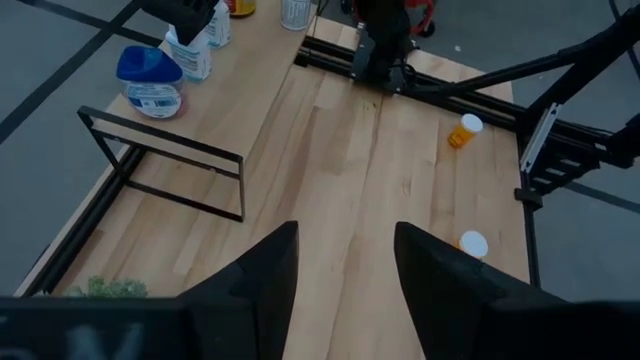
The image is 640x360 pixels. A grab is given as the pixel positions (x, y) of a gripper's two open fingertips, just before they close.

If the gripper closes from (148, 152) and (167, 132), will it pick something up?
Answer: Yes

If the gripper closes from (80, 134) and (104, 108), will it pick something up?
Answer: No

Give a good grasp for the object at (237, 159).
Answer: [[163, 161], [181, 134]]

